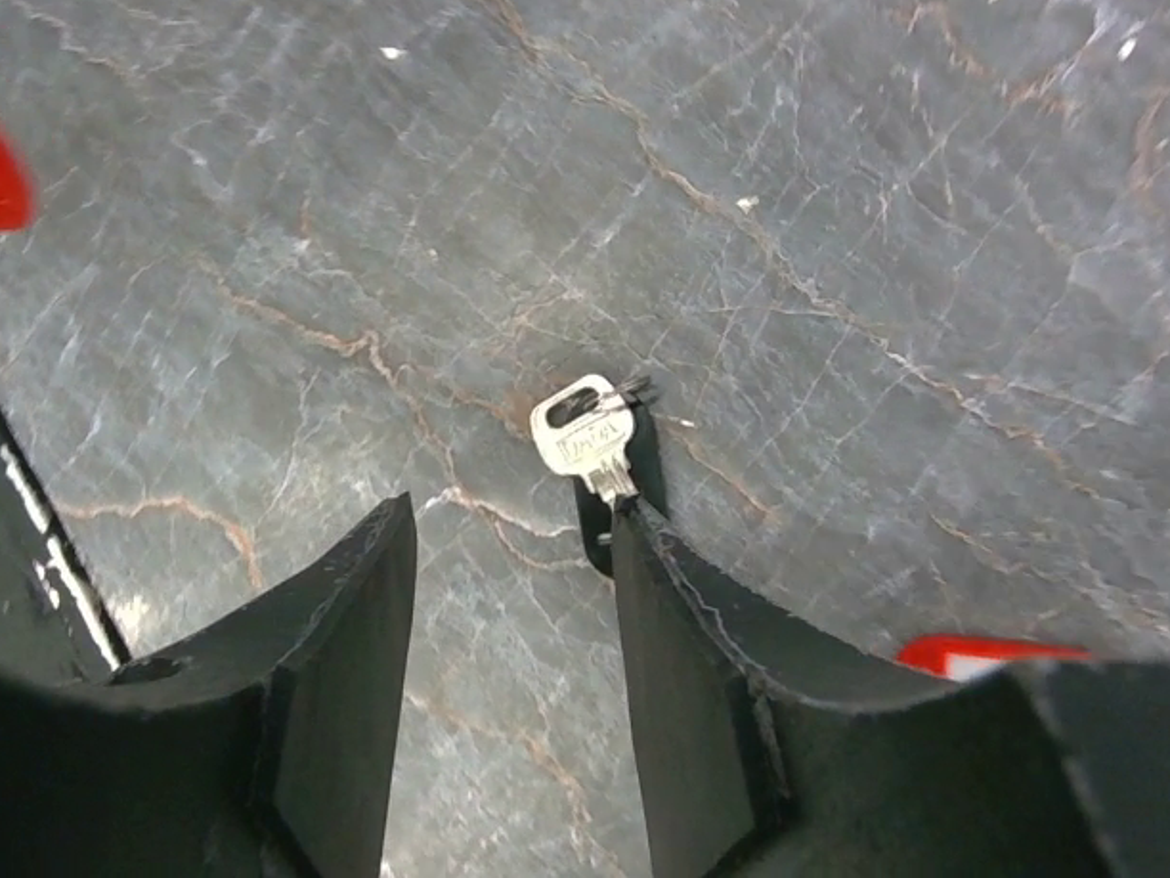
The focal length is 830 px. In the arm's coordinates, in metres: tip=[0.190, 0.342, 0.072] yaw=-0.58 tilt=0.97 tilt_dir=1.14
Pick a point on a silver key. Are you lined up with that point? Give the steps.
Silver key: at (578, 446)
Where the gripper would land if lowered straight down: (570, 503)
Error right in the image ≈ 0.002 m
Error up in the image ≈ 0.015 m
Image right, in the arm's axes = (cos(yaw), sin(yaw)) = (cos(-0.58), sin(-0.58)) = (0.836, -0.548)
Image up, in the arm's axes = (-sin(yaw), cos(yaw)) = (0.548, 0.836)
Move = error right * image right + error up * image up = 0.002 * (0.836, -0.548) + 0.015 * (0.548, 0.836) = (0.010, 0.011) m
Goal = tip + move = (0.190, 0.342) + (0.010, 0.011) = (0.200, 0.353) m
Distance to move = sqrt(0.010^2 + 0.011^2) = 0.015 m
Lined up (within 0.02 m)? 0.015 < 0.02, so yes
